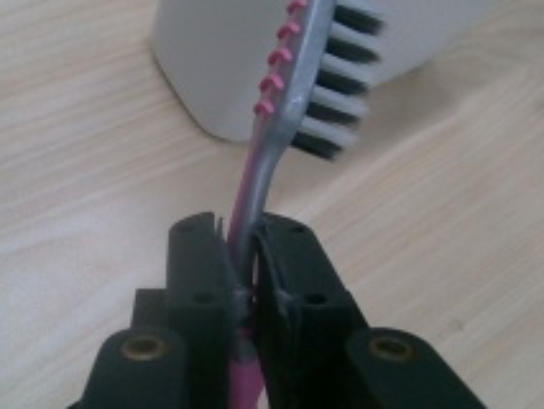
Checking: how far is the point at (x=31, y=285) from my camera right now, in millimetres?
Maybe 185 mm.
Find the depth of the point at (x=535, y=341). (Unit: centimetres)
Looks like 26.4 cm.
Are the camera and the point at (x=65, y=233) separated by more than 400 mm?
no
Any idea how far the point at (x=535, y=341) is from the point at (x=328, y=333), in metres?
Just about 0.218 m.
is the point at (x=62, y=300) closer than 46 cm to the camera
yes
